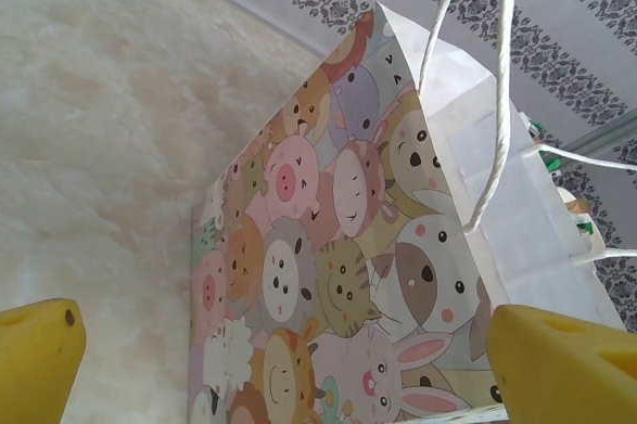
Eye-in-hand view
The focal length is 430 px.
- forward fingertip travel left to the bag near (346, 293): 9.8 cm
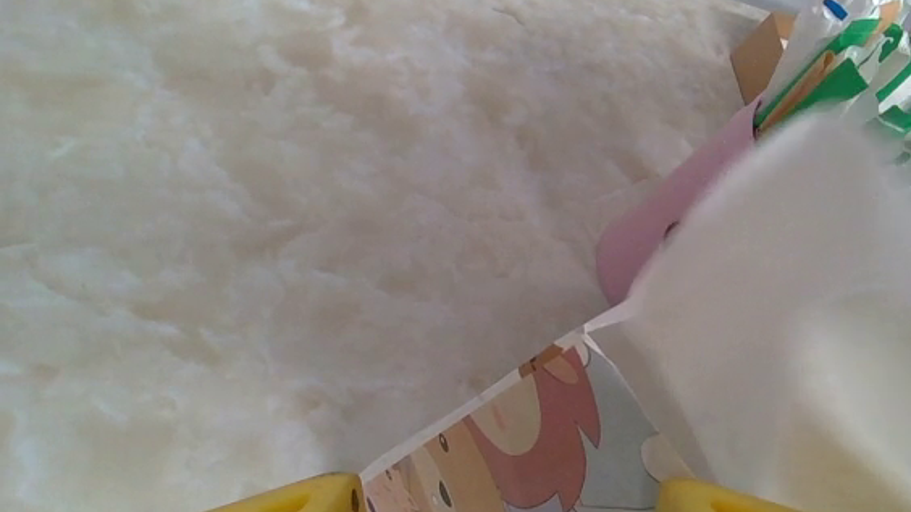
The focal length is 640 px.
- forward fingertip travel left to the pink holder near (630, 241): 31.4 cm
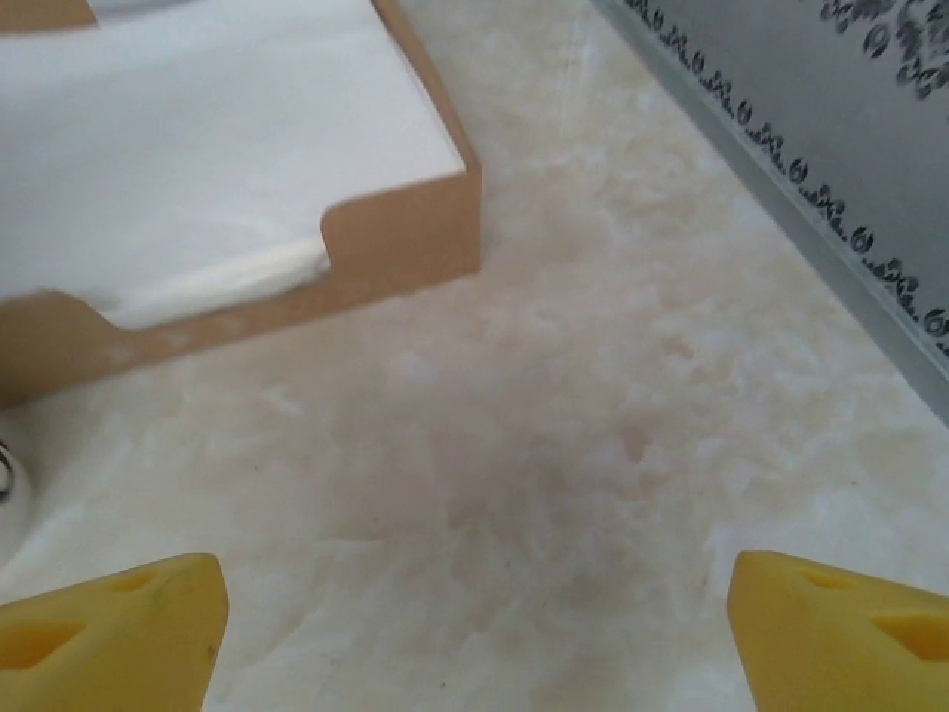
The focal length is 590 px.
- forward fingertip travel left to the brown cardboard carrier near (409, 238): 15.6 cm
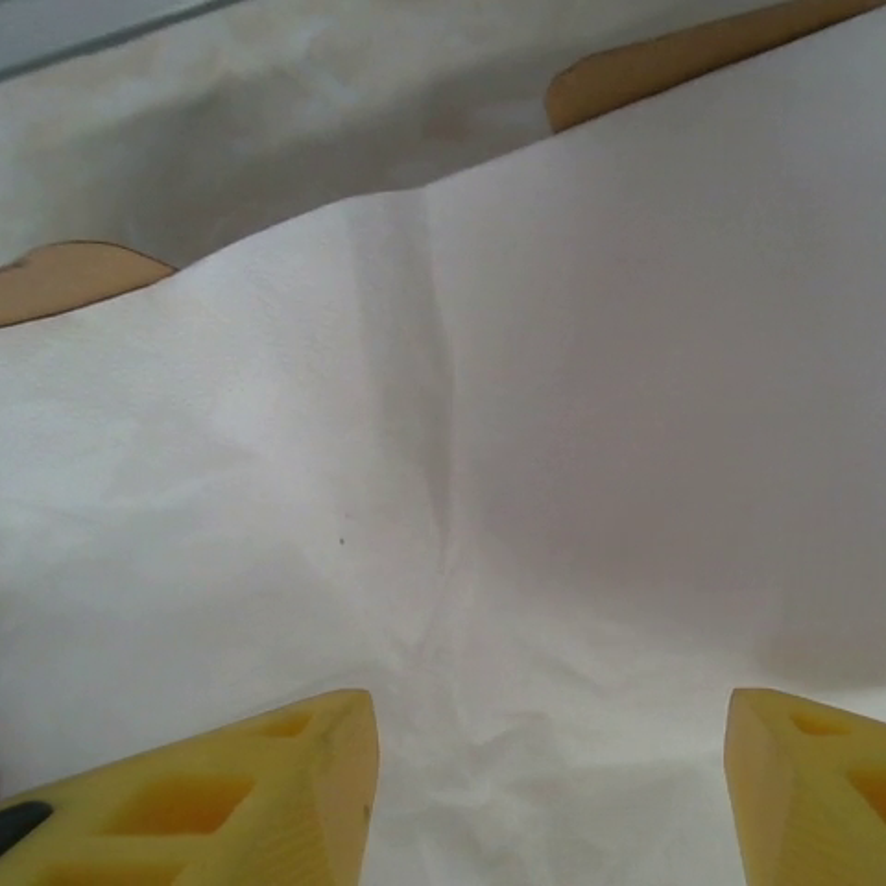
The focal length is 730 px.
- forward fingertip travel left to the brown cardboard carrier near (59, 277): 6.6 cm
